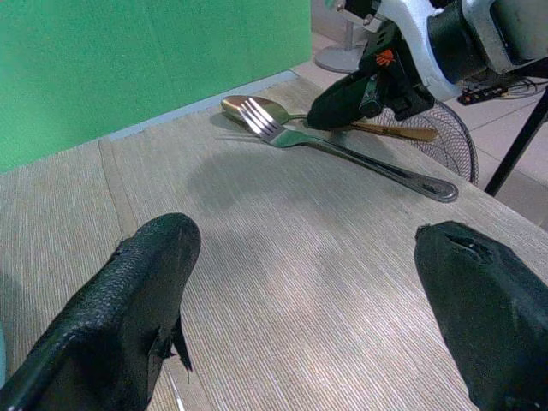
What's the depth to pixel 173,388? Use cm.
17.0
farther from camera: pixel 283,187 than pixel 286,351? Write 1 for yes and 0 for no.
1
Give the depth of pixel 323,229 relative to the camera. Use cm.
23.4
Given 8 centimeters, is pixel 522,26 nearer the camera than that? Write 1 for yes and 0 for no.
0
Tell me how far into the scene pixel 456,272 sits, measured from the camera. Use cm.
8.0
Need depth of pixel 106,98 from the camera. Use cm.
30.8
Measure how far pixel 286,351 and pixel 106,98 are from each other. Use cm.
26.5
